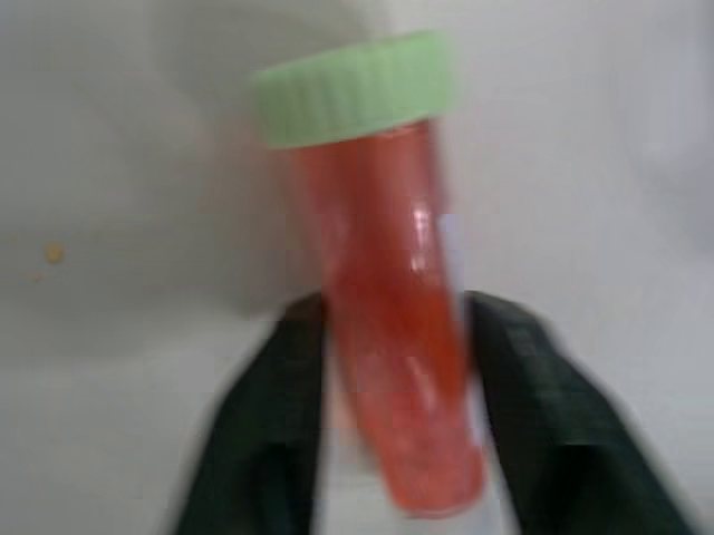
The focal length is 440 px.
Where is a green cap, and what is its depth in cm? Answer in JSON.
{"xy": [370, 88], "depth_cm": 7.2}
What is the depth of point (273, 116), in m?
0.080
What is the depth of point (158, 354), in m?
0.103
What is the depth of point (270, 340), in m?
0.085
